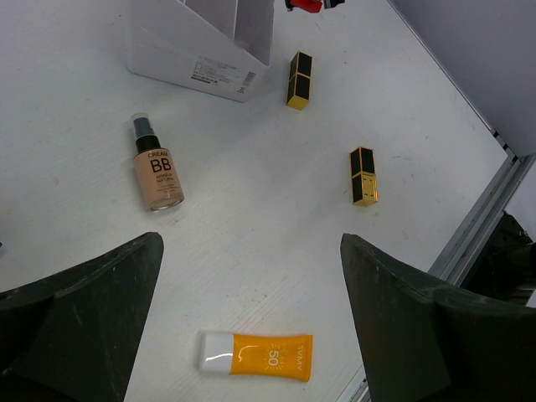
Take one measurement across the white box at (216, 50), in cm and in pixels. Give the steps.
Real size ≈ 14.6 cm
Edge pixels: (127, 50), (270, 50)
Apparent size = 270 - 127 = 143 px
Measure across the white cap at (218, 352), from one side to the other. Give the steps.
Real size ≈ 2.9 cm
Edge pixels: (200, 351), (232, 353)
Apparent size = √((232 - 200)² + (353 - 351)²) = 32 px
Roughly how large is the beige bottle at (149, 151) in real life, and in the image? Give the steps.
Real size ≈ 10.1 cm
Edge pixels: (138, 113), (167, 207)
Apparent size = √((167 - 138)² + (207 - 113)²) = 98 px
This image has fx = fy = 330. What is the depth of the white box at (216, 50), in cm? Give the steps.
Depth = focal length × real size / apparent size = 330 × 14.6 / 143 = 33.7 cm
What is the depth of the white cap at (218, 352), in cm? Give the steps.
Depth = focal length × real size / apparent size = 330 × 2.9 / 32 = 29.9 cm
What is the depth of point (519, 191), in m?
0.560
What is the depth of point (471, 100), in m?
0.606
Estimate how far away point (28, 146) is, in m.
0.302
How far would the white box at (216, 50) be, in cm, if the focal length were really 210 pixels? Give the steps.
Depth = focal length × real size / apparent size = 210 × 14.6 / 143 = 21.4 cm
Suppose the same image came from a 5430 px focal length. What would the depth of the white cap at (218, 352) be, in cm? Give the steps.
Depth = focal length × real size / apparent size = 5430 × 2.9 / 32 = 492.1 cm
